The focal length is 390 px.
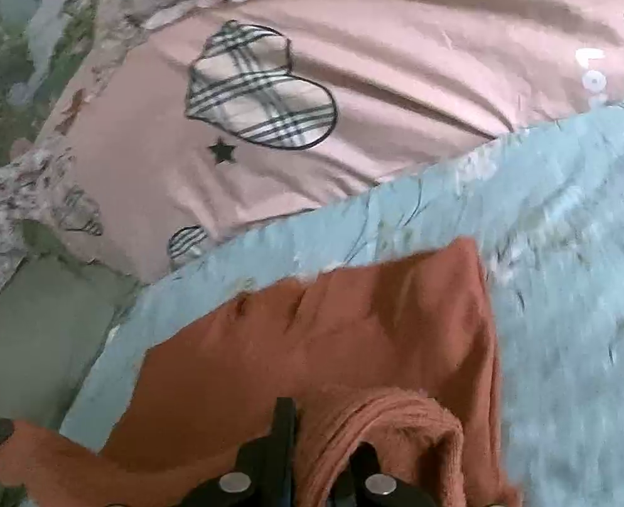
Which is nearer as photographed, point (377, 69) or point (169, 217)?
point (377, 69)

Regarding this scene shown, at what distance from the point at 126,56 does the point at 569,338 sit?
26.06 inches

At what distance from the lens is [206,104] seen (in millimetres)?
480

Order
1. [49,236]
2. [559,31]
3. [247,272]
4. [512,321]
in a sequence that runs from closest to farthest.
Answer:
[512,321] → [559,31] → [247,272] → [49,236]

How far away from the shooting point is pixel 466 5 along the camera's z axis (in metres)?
0.344

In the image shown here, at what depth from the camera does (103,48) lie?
21.43 inches

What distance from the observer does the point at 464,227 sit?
0.355m

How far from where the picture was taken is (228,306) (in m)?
0.480

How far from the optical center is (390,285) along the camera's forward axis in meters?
0.345

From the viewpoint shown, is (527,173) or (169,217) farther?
(169,217)

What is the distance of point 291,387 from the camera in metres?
0.340

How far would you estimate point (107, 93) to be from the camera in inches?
21.70

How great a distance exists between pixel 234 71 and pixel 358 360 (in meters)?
0.374

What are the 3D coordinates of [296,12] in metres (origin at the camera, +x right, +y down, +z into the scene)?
(-0.016, -0.296, 0.405)

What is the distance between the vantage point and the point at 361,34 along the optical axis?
1.304 feet

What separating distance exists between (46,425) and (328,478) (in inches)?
28.81

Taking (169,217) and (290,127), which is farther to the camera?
(169,217)

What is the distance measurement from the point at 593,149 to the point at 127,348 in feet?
2.437

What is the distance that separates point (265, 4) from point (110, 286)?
63.2 cm

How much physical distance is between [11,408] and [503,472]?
75.7cm

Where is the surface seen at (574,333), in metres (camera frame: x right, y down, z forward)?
(0.177, 0.047, 0.213)

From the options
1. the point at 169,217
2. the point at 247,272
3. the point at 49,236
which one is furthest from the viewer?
the point at 49,236

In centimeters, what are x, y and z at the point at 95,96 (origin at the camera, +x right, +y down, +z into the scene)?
(-37.8, -29.5, 57.5)
